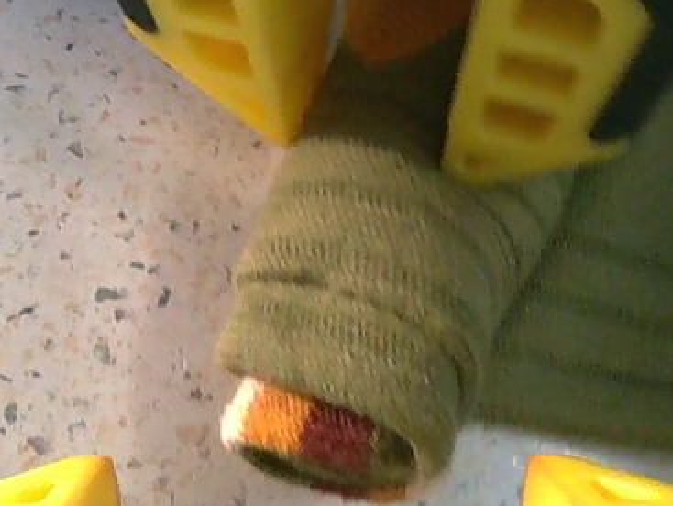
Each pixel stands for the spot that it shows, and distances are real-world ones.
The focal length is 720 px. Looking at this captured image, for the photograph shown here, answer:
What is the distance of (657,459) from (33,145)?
143 millimetres

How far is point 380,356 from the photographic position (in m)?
0.106

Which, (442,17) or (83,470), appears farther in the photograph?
(442,17)

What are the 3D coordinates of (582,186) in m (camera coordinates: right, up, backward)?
(0.053, 0.015, -0.158)

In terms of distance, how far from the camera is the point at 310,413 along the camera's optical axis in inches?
4.21

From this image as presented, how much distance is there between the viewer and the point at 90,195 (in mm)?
142

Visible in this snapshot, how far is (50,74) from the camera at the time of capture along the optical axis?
15.0 centimetres

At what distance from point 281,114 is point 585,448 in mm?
90

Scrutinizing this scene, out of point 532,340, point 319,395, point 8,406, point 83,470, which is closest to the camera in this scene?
point 83,470

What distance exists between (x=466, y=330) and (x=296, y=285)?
2.7cm

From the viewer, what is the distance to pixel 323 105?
0.129 metres

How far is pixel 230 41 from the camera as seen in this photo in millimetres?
112

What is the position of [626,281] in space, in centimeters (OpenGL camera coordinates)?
(6.2, -0.6, -15.6)

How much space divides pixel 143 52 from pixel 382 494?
4.15 inches

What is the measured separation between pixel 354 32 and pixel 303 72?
15mm

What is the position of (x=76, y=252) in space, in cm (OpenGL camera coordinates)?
(-5.1, 0.0, -13.8)

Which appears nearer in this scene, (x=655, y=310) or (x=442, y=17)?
(x=442, y=17)

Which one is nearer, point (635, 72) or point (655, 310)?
point (635, 72)

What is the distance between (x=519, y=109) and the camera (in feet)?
0.348

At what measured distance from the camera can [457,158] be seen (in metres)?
0.116

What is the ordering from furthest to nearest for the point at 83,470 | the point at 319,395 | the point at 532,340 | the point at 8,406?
the point at 532,340 → the point at 8,406 → the point at 319,395 → the point at 83,470

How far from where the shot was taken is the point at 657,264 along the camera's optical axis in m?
0.159

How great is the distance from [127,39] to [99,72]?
11 mm
